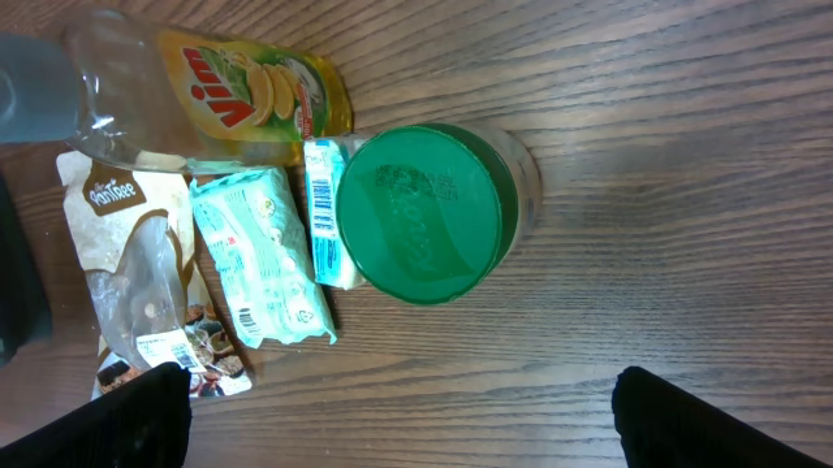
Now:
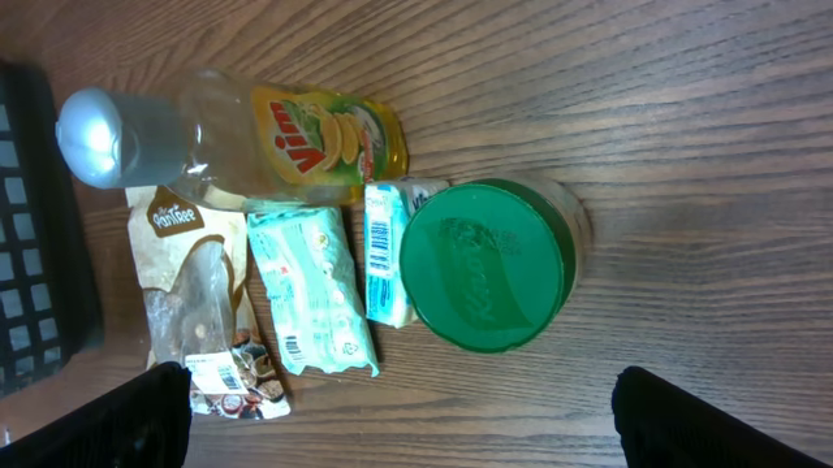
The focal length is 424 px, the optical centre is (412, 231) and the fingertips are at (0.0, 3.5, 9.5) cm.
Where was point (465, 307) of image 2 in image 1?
[406, 258]
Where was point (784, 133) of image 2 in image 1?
[724, 67]
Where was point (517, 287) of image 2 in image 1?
[456, 233]
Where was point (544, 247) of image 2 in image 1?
[481, 189]
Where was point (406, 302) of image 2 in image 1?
[354, 262]
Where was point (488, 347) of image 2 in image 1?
[431, 298]
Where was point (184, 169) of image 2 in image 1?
[78, 120]
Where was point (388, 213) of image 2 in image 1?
[328, 170]
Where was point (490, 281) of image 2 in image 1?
[429, 229]
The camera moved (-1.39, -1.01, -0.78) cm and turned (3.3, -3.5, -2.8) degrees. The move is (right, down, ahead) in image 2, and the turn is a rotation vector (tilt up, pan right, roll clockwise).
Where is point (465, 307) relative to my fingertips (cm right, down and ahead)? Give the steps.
Same point in image 1: (406, 258)
Lens distortion: small
Without the rotation = (406, 258) rotated by (-3.3, 3.5, 2.8) degrees = (430, 283)
Disparity in x = 430 - 465 = -35 px
Pixels from centre = 430 - 412 = 18 px
Depth = (focal length × move right - pixels from centre × move ahead) / disparity = (424 × (-1.39) - 18 × (-0.78)) / (-35) = (-589.36 - (-14.04)) / (-35) = -575.32 / (-35) = 16.4 cm
Right of the camera = (x - centre x) × depth / focal length = (465 - 412) × 16.4 / 424 = 2.0 cm
Down from the camera = (y - centre y) × depth / focal length = (307 - 231) × 16.4 / 424 = 2.9 cm
From the fingertips = (right, down, depth) - fingertips = (2.0, 2.9, 16.4) - (0.0, 3.5, 9.5) = (2.0, -0.6, 6.9) cm
Between the fingers? no
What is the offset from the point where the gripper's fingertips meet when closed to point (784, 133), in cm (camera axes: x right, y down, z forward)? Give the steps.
Same point in image 1: (724, 67)
Lens distortion: small
Without the rotation = (724, 67) rotated by (-3.3, 3.5, 2.8) degrees = (766, 104)
Disparity in y = 104 - 133 = -29 px
Pixels from centre = 104 - 231 = -127 px
Depth = (focal length × move down - pixels from centre × move ahead) / disparity = (424 × (-1.01) - (-127) × (-0.78)) / (-29) = (-428.24 - 99.06) / (-29) = -527.3 / (-29) = 18.2 cm
Right of the camera ≈ 16.2 cm
Down from the camera ≈ -4.3 cm
From the fingertips = (right, down, depth) - fingertips = (16.2, -4.3, 18.2) - (0.0, 3.5, 9.5) = (16.2, -7.8, 8.7) cm
Between the fingers? no
